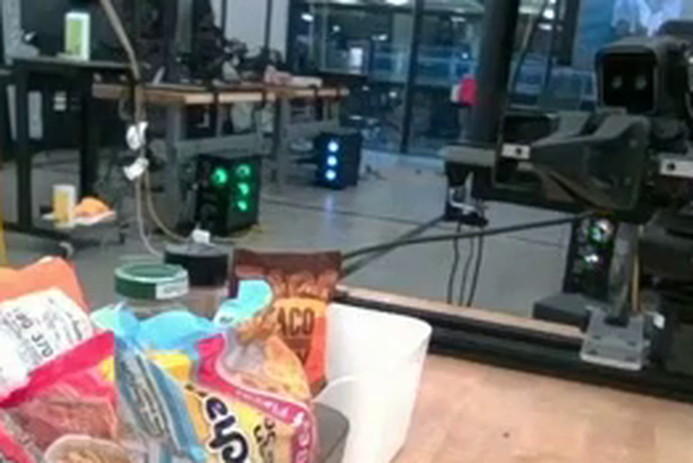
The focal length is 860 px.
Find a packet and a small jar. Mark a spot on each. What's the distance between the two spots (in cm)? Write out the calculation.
Packet: at (305, 273), depth: about 55.3 cm
Small jar: at (152, 284), depth: about 50.8 cm
Offset across the image: about 9.0 cm
Depth offset = 55.3 - 50.8 = 4.5 cm
Distance = sqrt(offset across the image^2 + depth offset^2) = sqrt(9.0^2 + 4.5^2) = 10.1 cm
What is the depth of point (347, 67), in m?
5.223
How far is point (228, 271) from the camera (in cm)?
55.4
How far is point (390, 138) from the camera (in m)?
5.271
